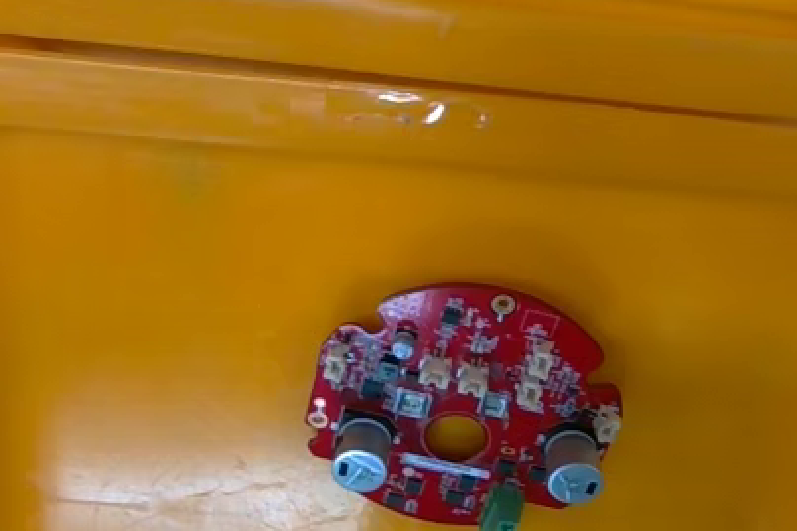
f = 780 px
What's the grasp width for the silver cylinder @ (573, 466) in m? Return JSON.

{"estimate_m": 0.015}

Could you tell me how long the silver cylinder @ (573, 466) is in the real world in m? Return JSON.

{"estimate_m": 0.021}

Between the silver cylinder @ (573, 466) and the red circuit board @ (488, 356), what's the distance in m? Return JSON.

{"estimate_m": 0.040}

